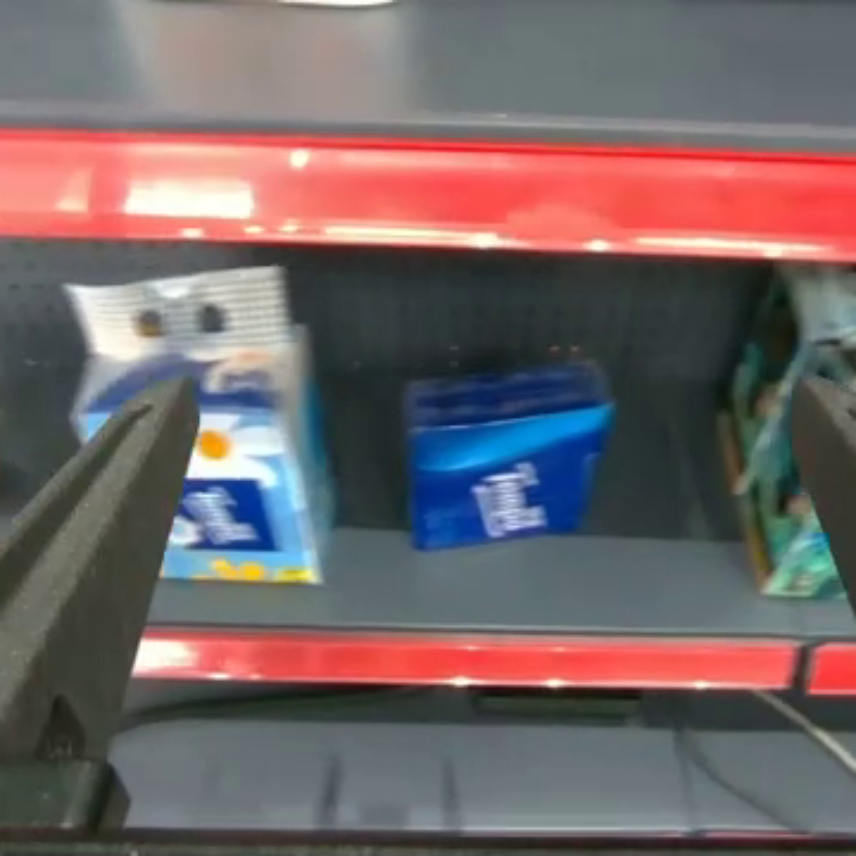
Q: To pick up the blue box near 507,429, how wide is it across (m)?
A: It's about 0.153 m across.
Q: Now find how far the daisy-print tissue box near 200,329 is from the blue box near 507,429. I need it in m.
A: Just about 0.231 m.
